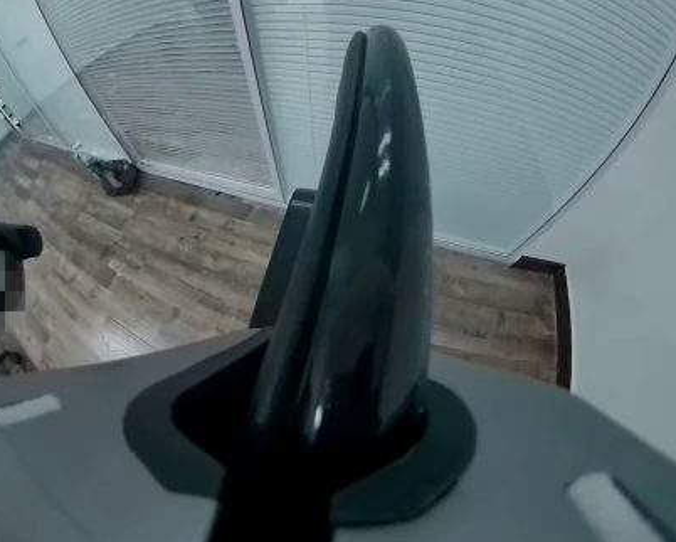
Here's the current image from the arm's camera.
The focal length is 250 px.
In this image, the depth of the surface at (147,199) is roughly 46 inches.
In this image, the depth of the surface at (158,113) is roughly 32 inches.
In this image, the depth of the surface at (434,9) is roughly 13 inches.
In this image, the depth of the surface at (135,189) is roughly 46 inches.
